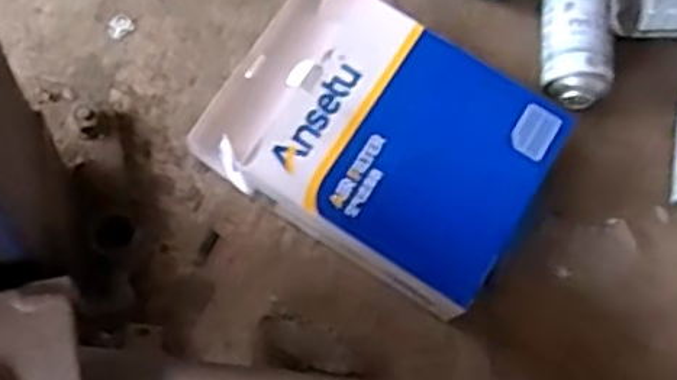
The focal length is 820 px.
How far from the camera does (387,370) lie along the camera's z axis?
0.751 m

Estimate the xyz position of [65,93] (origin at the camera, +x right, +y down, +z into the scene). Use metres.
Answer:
(-0.267, -0.095, 0.782)

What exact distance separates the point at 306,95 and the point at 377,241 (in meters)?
0.154

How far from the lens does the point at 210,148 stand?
2.569 feet

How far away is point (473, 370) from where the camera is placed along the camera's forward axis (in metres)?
0.772

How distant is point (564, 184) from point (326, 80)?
26.9cm

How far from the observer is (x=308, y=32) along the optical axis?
81.6 centimetres

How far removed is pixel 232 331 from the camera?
755 mm

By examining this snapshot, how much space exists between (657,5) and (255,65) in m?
0.405

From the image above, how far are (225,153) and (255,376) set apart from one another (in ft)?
0.915

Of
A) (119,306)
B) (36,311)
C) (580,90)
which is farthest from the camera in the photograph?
(580,90)

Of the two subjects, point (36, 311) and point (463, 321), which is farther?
point (463, 321)

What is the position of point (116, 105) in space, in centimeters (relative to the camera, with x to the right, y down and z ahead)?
(-21.8, -8.4, 78.9)

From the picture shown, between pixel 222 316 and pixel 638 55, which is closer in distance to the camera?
pixel 222 316

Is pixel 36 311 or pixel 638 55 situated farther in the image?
pixel 638 55

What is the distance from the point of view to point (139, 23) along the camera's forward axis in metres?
0.821

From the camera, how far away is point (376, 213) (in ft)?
2.464

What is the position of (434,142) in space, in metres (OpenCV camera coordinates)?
(0.087, -0.044, 0.787)

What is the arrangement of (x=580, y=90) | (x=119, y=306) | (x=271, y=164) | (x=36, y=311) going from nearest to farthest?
(x=36, y=311) < (x=119, y=306) < (x=271, y=164) < (x=580, y=90)

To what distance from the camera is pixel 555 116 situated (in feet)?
2.656

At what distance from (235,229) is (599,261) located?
13.93 inches

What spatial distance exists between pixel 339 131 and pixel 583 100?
9.63 inches

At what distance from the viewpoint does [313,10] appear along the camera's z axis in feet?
2.713
